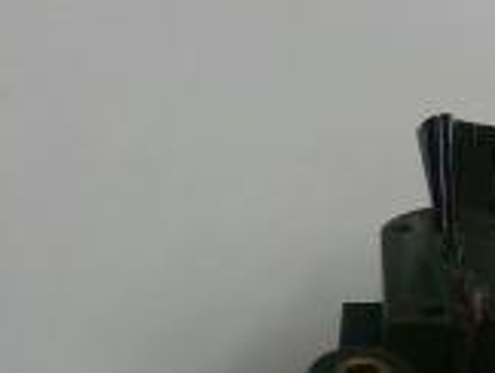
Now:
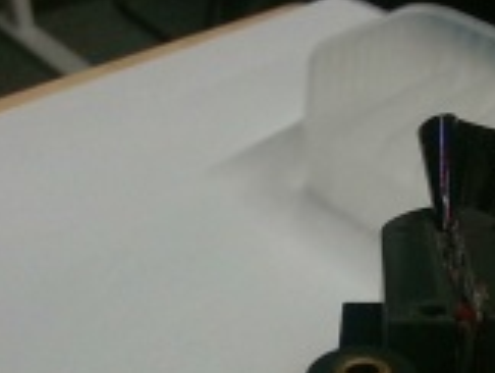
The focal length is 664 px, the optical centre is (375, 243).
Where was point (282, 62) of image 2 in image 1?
out of view
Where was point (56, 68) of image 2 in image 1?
out of view
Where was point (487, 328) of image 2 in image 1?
on the gripper
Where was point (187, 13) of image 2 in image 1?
out of view
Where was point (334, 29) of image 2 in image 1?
out of view
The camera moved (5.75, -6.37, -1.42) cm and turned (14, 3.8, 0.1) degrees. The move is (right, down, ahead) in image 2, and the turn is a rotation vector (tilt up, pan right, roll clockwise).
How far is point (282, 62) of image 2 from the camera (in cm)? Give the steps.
In image 1: out of view, so can't triangulate
Estimated depth ~ 54.8 cm
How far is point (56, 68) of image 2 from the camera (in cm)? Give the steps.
In image 1: out of view, so can't triangulate
Estimated depth ~ 161.0 cm
